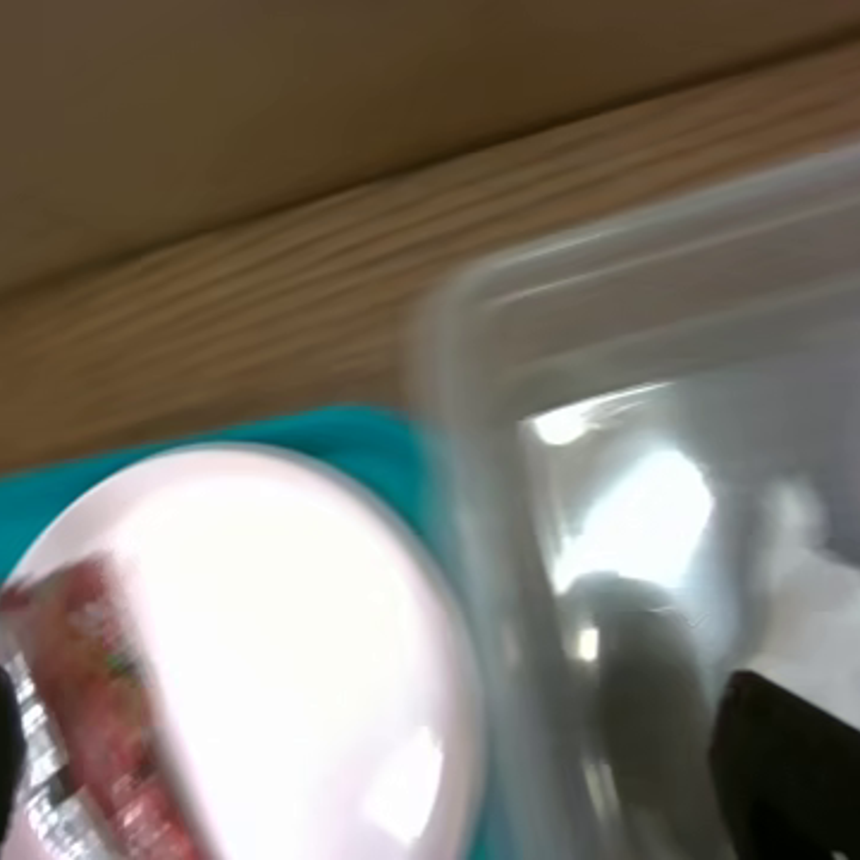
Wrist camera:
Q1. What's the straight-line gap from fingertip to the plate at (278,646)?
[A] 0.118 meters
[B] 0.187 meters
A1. [B] 0.187 meters

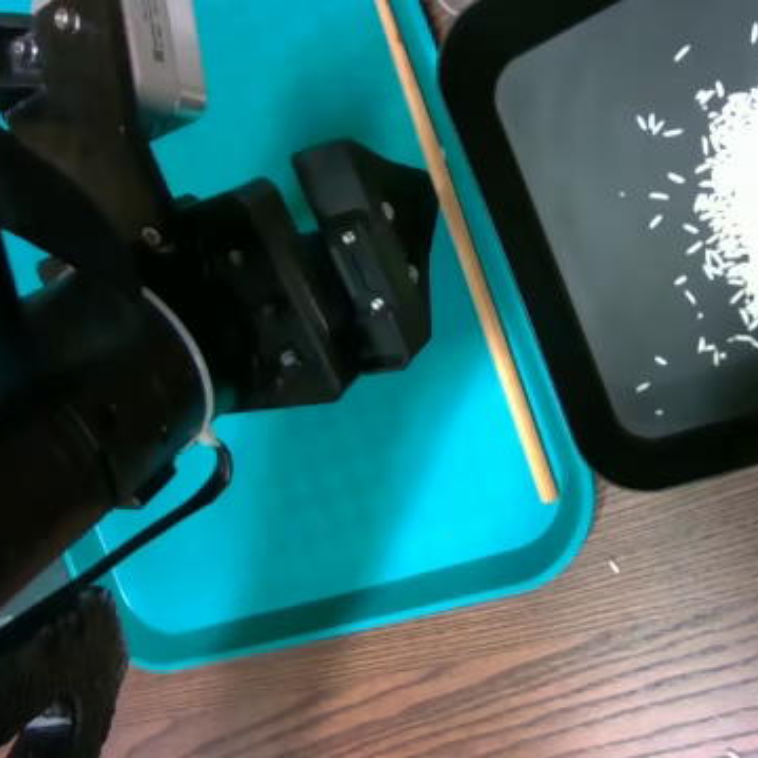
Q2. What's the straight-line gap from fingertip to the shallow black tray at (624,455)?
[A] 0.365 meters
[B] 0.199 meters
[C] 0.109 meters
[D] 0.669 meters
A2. [B] 0.199 meters

